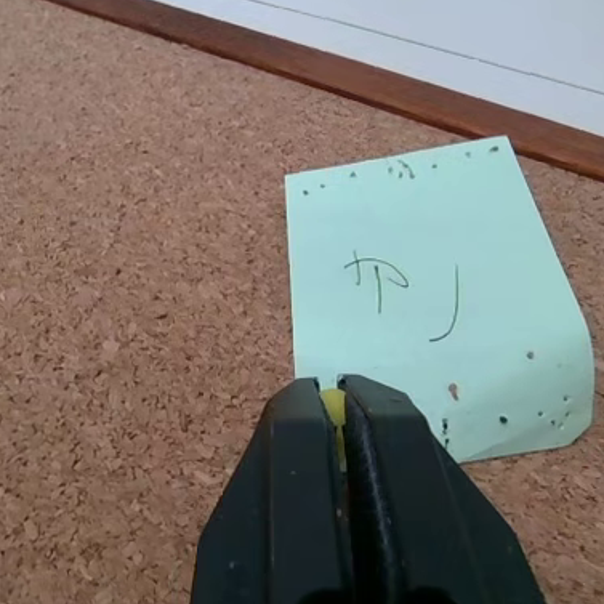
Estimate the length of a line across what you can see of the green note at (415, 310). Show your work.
Real size ≈ 5.1 cm
Opposite edges: (293, 331), (568, 285)
Size in pixels = √((568 − 293)² + (331 − 285)²) = 279 px
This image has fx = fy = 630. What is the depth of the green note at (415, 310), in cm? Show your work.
Depth = focal length × real size ÷ size in pixels = 630 × 5.1 ÷ 279 = 11.5 cm
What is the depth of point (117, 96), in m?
0.176
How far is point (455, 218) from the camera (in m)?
0.126
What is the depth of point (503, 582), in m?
0.063
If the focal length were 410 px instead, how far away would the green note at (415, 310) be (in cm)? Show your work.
Depth = focal length × real size ÷ size in pixels = 410 × 5.1 ÷ 279 = 7.5 cm
